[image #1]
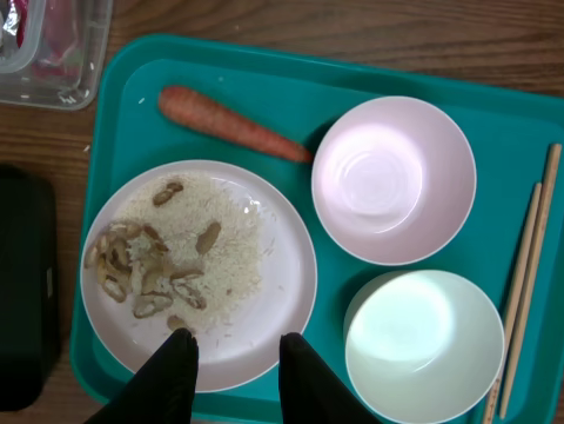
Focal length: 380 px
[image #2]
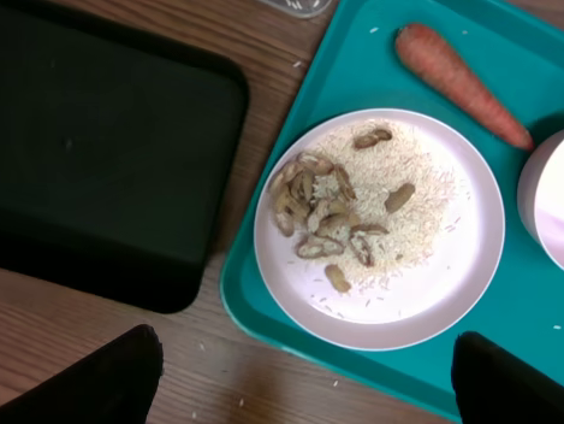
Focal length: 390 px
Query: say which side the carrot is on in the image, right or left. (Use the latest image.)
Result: right
